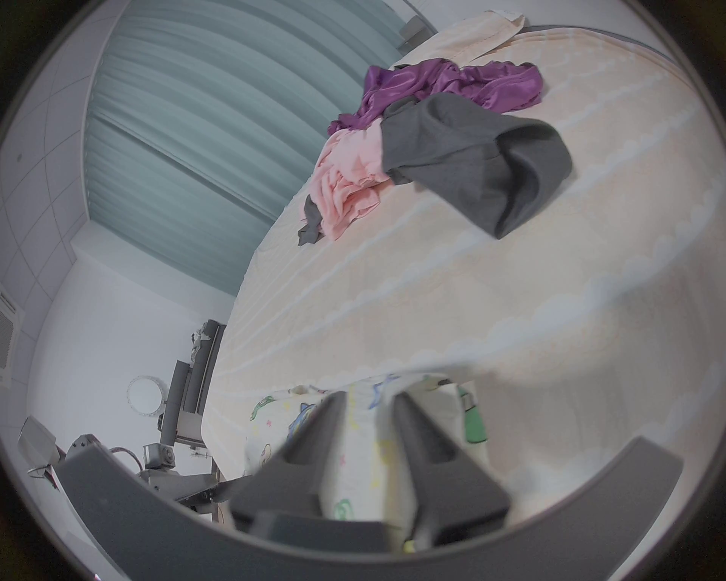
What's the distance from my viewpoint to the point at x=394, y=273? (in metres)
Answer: 0.187 m.
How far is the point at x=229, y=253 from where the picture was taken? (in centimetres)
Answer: 188.6 cm or so.
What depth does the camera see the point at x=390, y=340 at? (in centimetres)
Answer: Roughly 15.9 cm.
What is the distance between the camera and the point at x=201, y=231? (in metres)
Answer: The camera is 1.617 m from the point at x=201, y=231.
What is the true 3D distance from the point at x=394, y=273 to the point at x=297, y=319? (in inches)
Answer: Close to 7.6 in.
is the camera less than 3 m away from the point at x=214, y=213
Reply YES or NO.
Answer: YES.
